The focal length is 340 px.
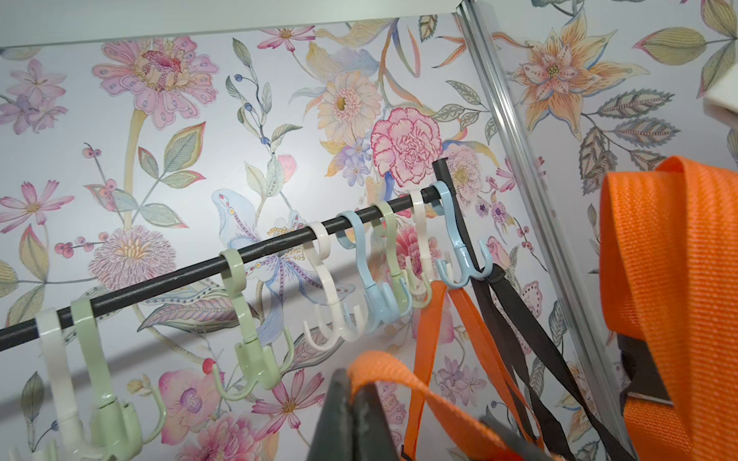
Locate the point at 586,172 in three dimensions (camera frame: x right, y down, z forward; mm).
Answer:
(407, -104, 655)

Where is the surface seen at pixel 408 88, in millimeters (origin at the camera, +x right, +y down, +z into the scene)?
(81, -276, 688)

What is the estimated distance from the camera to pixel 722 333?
0.363ft

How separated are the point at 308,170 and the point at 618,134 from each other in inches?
20.98

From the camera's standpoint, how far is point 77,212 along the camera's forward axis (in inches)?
17.66

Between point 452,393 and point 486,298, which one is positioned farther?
point 452,393

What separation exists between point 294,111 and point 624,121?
0.559 m

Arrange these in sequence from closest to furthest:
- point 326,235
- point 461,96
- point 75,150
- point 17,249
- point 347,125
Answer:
point 326,235, point 17,249, point 75,150, point 347,125, point 461,96

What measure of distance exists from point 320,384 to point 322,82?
1.593 feet

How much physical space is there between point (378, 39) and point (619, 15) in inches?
15.96

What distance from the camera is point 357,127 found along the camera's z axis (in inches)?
24.94

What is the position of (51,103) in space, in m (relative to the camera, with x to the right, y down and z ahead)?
(-0.445, -0.167, 0.446)

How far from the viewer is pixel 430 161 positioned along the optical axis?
68.6cm

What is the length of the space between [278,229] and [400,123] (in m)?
0.309

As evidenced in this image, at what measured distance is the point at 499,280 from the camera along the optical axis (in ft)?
1.425

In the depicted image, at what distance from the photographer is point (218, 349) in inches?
19.75

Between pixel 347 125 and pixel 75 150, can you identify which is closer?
pixel 75 150

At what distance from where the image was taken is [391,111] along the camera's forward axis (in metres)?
0.666

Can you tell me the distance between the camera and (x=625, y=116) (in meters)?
0.572

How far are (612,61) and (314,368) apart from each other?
671 mm

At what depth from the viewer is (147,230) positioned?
1.581ft

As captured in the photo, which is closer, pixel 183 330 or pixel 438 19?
pixel 183 330

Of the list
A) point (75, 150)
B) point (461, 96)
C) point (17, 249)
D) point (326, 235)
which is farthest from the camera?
point (461, 96)
